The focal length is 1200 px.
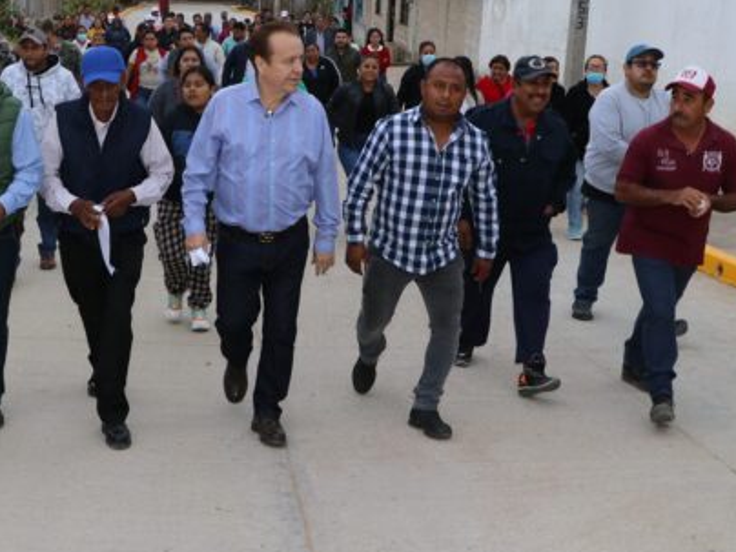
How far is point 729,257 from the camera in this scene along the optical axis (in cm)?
928

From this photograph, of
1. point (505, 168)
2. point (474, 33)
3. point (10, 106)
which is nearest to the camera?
point (10, 106)

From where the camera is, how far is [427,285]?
5.50m

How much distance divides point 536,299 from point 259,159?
179cm

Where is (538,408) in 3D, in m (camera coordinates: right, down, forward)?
(0.83, 0.65, 6.04)

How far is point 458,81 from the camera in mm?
5204

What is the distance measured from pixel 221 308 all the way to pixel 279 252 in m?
0.43

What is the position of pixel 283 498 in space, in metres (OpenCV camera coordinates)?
(-0.34, 0.88, 4.78)

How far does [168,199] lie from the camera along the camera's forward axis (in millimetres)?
6923

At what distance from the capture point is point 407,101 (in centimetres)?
968

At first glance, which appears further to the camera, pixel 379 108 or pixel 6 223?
pixel 379 108

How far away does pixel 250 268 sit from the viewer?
5120 millimetres

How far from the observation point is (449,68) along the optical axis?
17.1ft

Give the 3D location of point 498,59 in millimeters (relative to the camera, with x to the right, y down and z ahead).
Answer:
(1161, -1944, 10917)

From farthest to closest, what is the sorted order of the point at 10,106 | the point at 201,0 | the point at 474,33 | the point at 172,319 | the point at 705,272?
the point at 201,0
the point at 474,33
the point at 705,272
the point at 172,319
the point at 10,106

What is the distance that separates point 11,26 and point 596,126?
24.6 meters

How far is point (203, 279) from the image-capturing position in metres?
7.10

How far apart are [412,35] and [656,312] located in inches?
1117

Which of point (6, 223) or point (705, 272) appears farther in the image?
point (705, 272)

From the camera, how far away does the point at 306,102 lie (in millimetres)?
5108

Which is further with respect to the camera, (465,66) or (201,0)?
(201,0)

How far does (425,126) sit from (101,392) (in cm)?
183

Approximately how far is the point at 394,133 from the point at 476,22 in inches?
873
